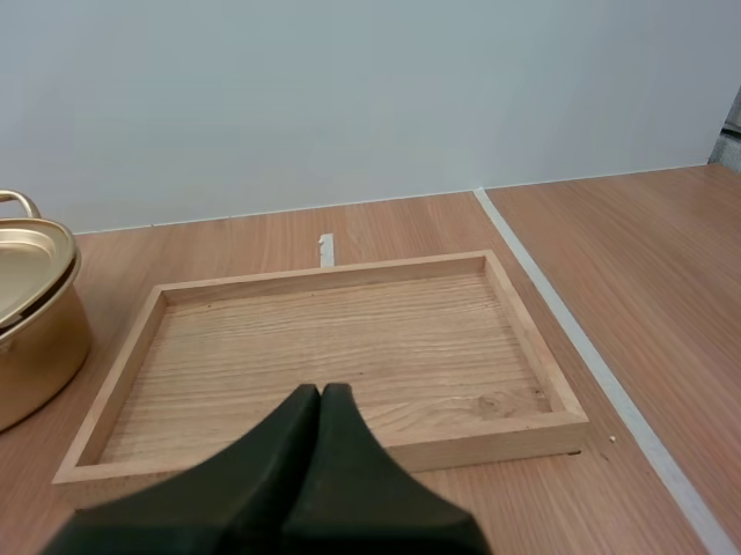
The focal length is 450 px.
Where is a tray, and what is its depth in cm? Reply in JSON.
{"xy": [438, 347], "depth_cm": 28.7}
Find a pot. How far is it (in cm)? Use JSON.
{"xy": [44, 330], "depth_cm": 25.9}
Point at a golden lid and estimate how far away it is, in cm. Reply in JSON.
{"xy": [37, 248], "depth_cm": 30.9}
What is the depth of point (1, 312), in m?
0.239
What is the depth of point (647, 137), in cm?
46.0
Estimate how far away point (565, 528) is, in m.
0.200
